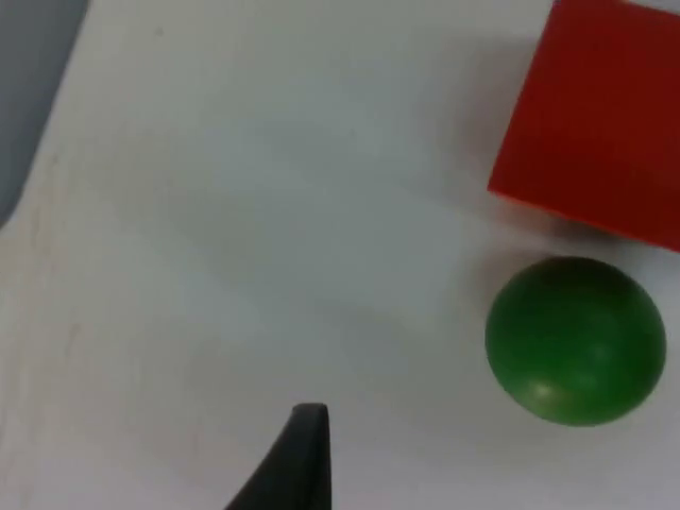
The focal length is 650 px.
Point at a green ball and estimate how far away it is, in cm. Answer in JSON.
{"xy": [575, 341], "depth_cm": 16.0}
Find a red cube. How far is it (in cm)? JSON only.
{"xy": [594, 116], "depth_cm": 15.0}
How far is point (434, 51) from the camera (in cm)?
20.7
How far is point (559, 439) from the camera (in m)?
0.200
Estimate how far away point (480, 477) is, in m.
0.207
